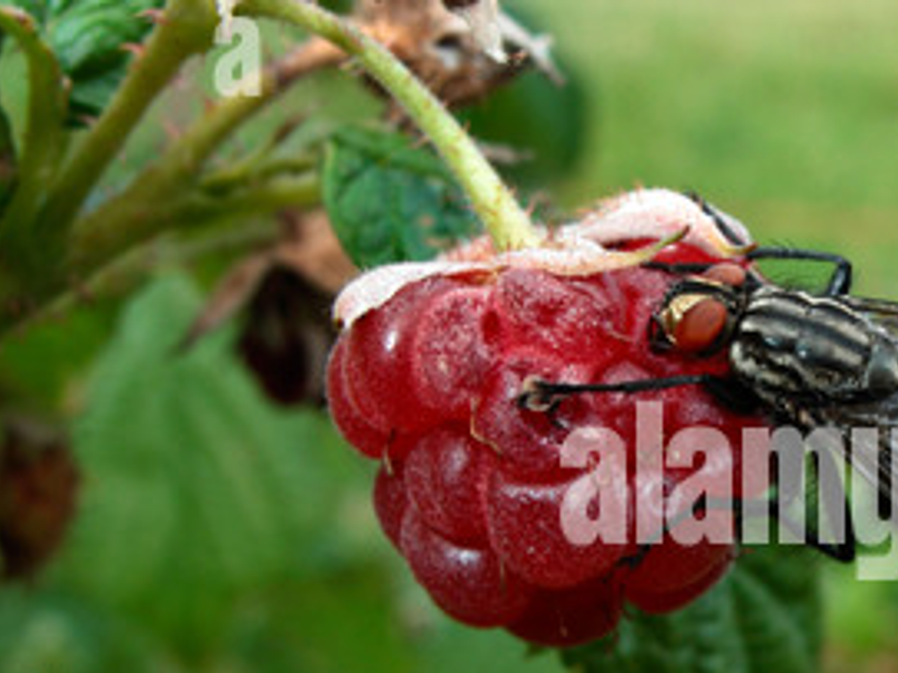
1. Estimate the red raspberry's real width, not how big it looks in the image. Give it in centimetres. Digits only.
1.3
